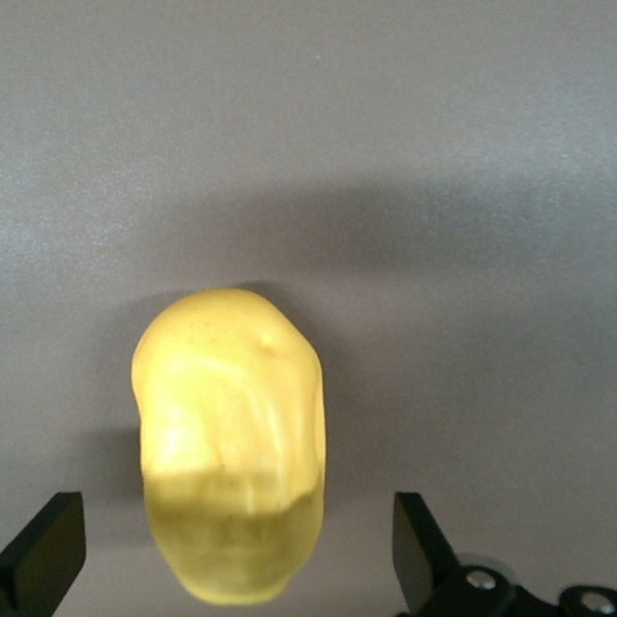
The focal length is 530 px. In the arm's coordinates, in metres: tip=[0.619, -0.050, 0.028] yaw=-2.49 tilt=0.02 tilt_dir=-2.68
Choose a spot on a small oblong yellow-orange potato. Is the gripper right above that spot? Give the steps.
Small oblong yellow-orange potato: pixel (228, 377)
Spot straight below the gripper: (239, 527)
Error right in the image ≈ 0.000 m
Error up in the image ≈ 0.053 m
Image right, in the arm's axes = (cos(yaw), sin(yaw)) = (cos(-2.49), sin(-2.49)) = (-0.795, -0.606)
Image up, in the arm's axes = (-sin(yaw), cos(yaw)) = (0.606, -0.795)
Move = error right × image right + error up × image up = 0.000 × (-0.795, -0.606) + 0.053 × (0.606, -0.795) = (0.032, -0.042) m
Goal = tip + move = (0.619, -0.050) + (0.032, -0.042) = (0.651, -0.092) m
Distance to move = √(0.032² + (-0.042)²) = 0.053 m
Lined up (within 0.02 m)? 0.053 ≥ 0.02, so no
